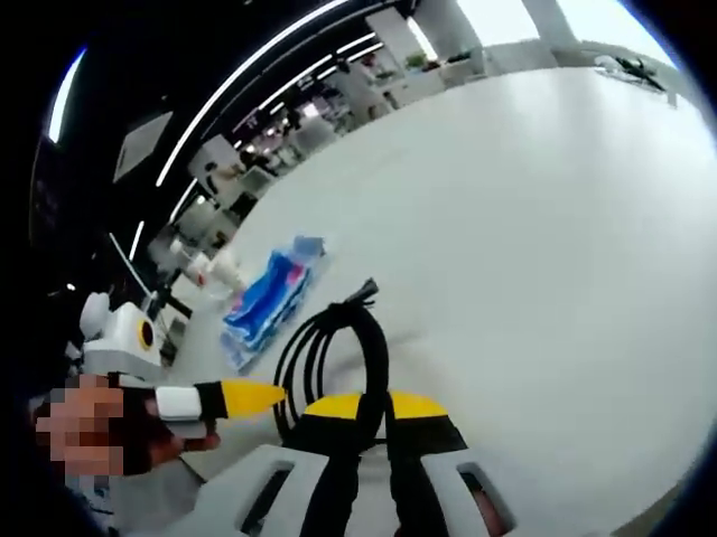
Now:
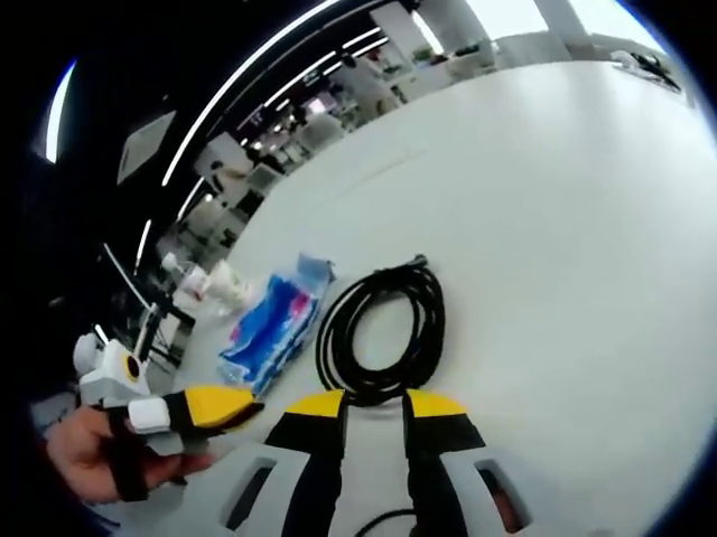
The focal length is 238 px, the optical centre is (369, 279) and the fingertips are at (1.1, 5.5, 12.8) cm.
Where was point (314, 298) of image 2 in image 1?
[307, 267]
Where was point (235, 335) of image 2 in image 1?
[237, 306]
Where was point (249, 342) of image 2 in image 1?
[250, 308]
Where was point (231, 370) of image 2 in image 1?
[233, 333]
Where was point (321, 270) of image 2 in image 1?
[314, 246]
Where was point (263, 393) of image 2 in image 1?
[260, 350]
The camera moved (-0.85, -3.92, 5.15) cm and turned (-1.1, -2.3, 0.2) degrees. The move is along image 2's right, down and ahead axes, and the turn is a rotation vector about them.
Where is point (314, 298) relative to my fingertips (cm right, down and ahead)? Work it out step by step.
Match in image 1: (307, 267)
Lens distortion: small
Corrected for the turn = (307, 267) rotated by (1.1, 2.3, -0.2) degrees = (317, 263)
Disparity in y = 263 - 298 = -35 px
Pixels from centre = 263 - 279 = -16 px
Depth = (focal length * move down - pixels from centre * move ahead) / disparity = (238 * (-3.92) - (-16) * 5.15) / (-35) = (-932.96 - (-82.4)) / (-35) = -850.56 / (-35) = 24.3 cm
Right of the camera: about -5.8 cm
Down from the camera: about 2.0 cm
From the fingertips = (right, down, depth) - fingertips = (-5.8, 2.0, 24.3) - (1.1, 5.5, 12.8) = (-6.9, -3.5, 11.5) cm
If I closed now, would that point be between the fingertips? no
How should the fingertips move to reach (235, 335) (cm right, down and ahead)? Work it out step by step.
Match in image 1: (237, 306)
Lens distortion: too large to triangulate
Depth: about 26.9 cm
Right of the camera: about -17.5 cm
Down from the camera: about 7.3 cm
From the fingertips = (right, down, depth) - fingertips = (-17.5, 7.3, 26.9) - (1.1, 5.5, 12.8) = (-18.6, 1.8, 14.1) cm
If I closed now, would that point be between the fingertips? no
